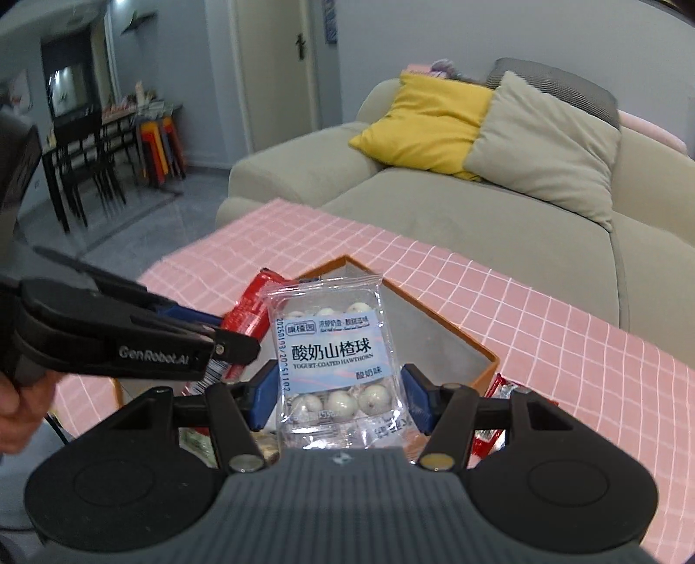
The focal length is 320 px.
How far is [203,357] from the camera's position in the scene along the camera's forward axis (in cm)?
12.0

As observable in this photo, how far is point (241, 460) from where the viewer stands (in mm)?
56

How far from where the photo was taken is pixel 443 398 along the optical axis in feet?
0.312

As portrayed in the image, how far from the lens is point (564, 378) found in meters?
0.334

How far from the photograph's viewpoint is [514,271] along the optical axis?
50.8 centimetres

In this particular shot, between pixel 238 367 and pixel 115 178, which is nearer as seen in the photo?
pixel 238 367

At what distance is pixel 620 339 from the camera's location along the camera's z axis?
361 millimetres

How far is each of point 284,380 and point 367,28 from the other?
1523 millimetres

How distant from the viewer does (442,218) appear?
0.649m

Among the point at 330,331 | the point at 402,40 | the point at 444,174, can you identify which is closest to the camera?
the point at 330,331

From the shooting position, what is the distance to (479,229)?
1.995 ft

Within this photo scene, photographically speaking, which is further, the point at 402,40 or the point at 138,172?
the point at 138,172

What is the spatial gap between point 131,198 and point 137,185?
346 mm

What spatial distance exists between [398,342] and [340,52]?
4.781 ft

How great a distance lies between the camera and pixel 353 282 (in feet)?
0.510

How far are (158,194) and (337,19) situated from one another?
5.705 ft

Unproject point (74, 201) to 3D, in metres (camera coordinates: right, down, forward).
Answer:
(-2.410, -0.820, 2.074)

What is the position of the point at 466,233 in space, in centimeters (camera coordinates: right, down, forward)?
(24.0, -11.8, 60.0)

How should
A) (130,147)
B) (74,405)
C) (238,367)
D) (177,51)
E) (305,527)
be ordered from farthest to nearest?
(130,147), (177,51), (74,405), (238,367), (305,527)

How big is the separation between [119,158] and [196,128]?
4.330ft

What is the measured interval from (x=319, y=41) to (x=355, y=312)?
280.6 cm

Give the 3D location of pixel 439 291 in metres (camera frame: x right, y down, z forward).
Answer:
(0.145, -0.002, 0.479)
